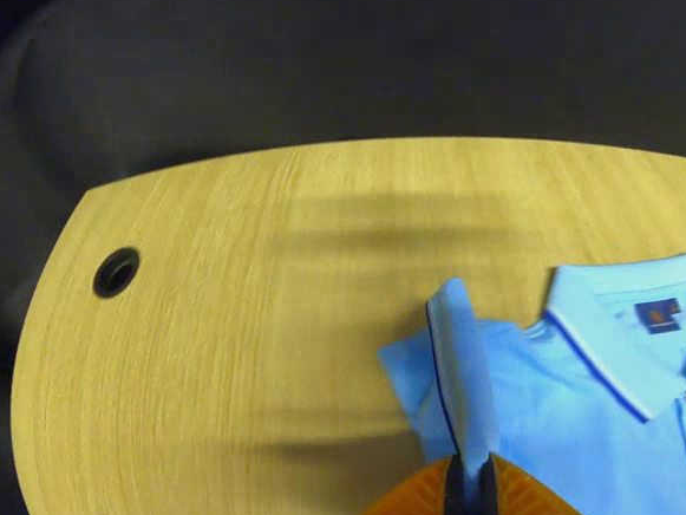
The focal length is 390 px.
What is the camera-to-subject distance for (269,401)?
208 millimetres

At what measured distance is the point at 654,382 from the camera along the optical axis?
0.156 meters

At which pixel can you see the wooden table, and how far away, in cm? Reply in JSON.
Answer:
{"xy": [223, 341], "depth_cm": 24.0}

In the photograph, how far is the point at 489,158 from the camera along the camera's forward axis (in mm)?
316

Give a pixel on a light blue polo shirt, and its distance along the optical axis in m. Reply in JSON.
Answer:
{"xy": [660, 424], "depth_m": 0.139}

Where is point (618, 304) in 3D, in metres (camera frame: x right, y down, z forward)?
(0.179, 0.032, 0.199)

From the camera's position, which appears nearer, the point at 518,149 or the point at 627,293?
the point at 627,293

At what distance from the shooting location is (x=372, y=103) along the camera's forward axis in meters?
0.310

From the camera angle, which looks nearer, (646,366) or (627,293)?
(646,366)

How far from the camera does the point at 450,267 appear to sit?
24.7 cm

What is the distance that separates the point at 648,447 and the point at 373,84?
0.358 metres

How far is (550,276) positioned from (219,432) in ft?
0.809

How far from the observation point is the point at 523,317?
0.701 feet

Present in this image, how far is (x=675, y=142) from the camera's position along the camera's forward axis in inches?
10.60

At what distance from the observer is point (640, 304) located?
19.5cm

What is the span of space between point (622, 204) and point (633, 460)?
0.243m

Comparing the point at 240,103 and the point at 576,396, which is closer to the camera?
the point at 576,396

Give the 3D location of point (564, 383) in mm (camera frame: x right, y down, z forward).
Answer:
(121, 80, 173)

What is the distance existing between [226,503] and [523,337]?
8.44 inches
